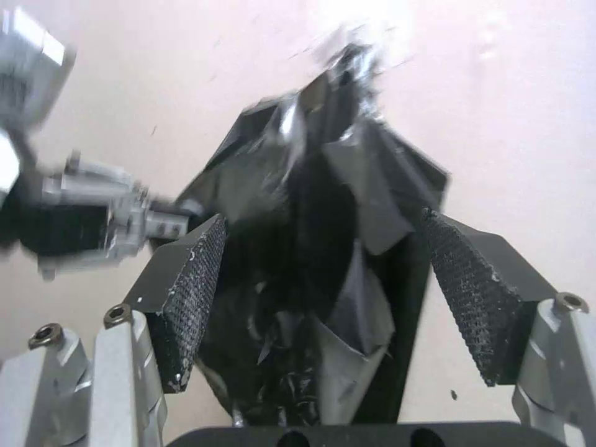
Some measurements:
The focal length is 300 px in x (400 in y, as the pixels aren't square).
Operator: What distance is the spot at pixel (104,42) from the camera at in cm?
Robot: 37.2 cm.
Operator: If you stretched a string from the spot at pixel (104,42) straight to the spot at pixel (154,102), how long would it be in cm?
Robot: 9.9 cm.
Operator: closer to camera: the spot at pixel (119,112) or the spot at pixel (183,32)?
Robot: The spot at pixel (183,32).
